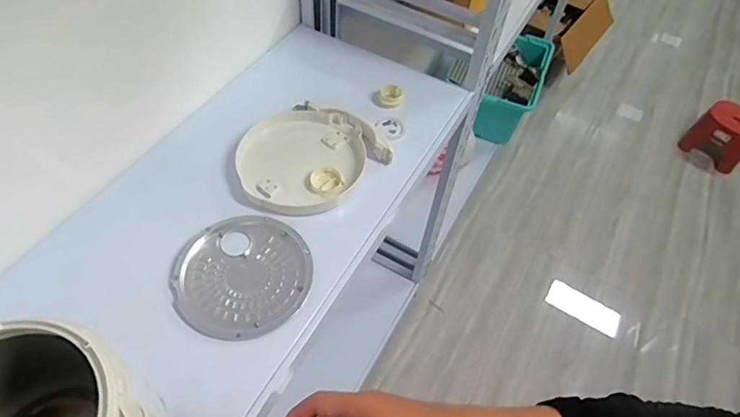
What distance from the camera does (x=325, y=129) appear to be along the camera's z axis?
85.2cm

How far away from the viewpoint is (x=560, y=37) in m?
2.470

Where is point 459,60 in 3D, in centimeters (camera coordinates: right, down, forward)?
(18.1, -30.1, 100.0)

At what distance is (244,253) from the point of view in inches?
27.90

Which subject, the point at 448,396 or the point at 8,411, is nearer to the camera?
the point at 8,411

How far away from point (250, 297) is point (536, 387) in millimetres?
1200

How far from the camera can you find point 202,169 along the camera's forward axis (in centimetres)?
79.4

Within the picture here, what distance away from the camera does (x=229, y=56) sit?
85.7cm

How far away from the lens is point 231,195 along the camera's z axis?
30.24 inches

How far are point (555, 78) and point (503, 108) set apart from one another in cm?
98.8

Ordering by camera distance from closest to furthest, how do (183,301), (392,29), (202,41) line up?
(183,301), (202,41), (392,29)

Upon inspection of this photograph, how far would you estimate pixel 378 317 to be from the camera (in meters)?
1.543

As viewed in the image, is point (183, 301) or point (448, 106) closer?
point (183, 301)

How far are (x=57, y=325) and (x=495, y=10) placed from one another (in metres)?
0.797

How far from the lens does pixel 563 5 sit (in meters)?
2.360

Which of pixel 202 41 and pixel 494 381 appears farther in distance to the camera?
pixel 494 381

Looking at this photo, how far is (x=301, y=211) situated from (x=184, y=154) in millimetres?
232

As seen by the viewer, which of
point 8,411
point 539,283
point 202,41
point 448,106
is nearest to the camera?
point 8,411

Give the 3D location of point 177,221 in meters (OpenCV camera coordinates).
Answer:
(-0.295, 0.019, 0.757)

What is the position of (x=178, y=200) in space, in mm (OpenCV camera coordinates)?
(-299, -13, 769)

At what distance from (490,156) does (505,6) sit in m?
1.163

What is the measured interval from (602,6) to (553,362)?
181.3 cm

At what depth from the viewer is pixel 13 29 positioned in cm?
67.7
